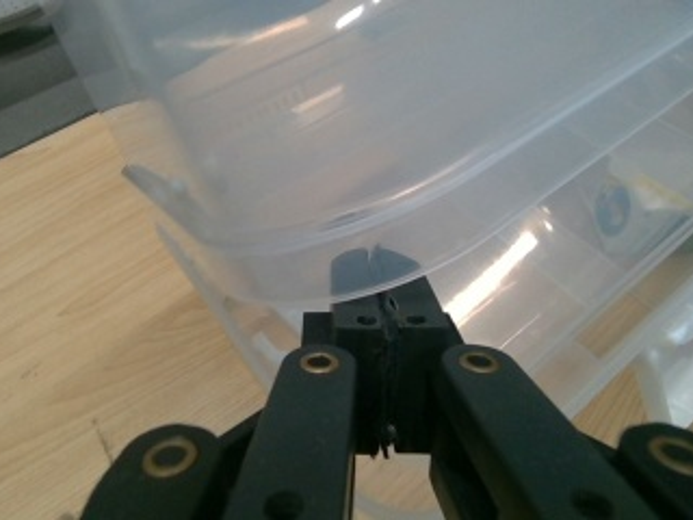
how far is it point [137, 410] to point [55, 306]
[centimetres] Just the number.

9.8

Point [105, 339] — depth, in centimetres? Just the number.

28.0

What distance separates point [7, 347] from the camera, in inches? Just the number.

10.9

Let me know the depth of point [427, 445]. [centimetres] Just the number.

8.1

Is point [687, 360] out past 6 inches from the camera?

Yep.

